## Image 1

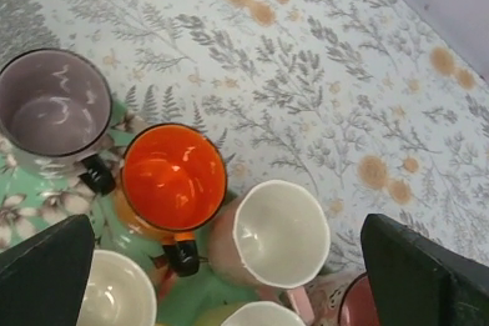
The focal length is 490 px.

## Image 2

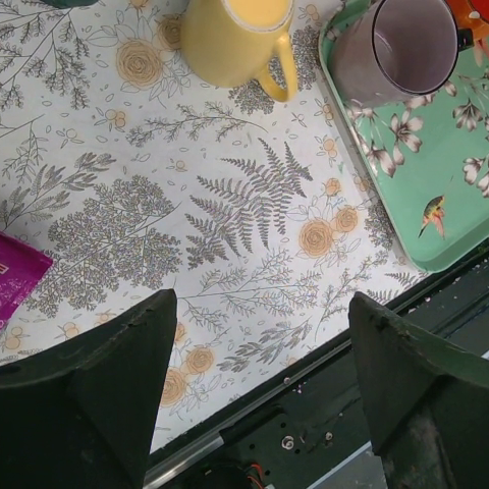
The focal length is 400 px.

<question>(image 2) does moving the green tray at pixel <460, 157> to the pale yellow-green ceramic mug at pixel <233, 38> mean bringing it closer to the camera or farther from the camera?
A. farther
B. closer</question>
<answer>B</answer>
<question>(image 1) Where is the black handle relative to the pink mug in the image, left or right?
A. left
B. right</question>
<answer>A</answer>
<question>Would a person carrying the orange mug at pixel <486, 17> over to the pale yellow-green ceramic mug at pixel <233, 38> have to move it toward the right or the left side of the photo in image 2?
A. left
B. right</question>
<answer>A</answer>
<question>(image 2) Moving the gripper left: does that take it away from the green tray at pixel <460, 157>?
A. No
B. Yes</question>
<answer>B</answer>
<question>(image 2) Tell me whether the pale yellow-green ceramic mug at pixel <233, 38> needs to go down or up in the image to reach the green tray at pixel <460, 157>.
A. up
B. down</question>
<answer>B</answer>
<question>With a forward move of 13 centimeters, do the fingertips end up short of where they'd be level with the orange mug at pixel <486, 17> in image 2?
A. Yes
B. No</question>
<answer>A</answer>
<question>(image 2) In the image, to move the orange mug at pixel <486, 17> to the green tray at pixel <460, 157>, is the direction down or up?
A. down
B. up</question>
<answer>A</answer>
